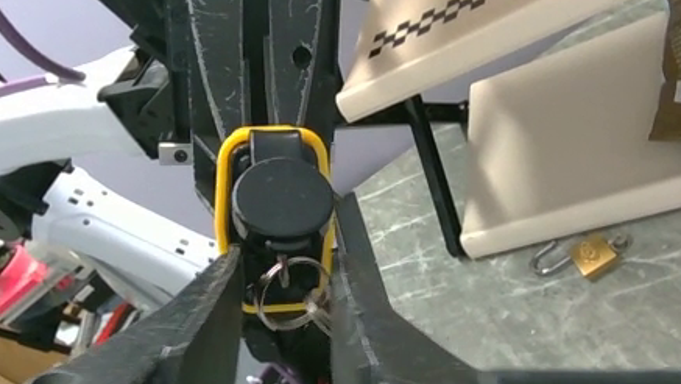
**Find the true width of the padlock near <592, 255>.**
The breadth of the padlock near <592, 255> is about 3.4cm.

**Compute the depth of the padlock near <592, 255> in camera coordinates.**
In this image, the depth of the padlock near <592, 255> is roughly 51.7cm.

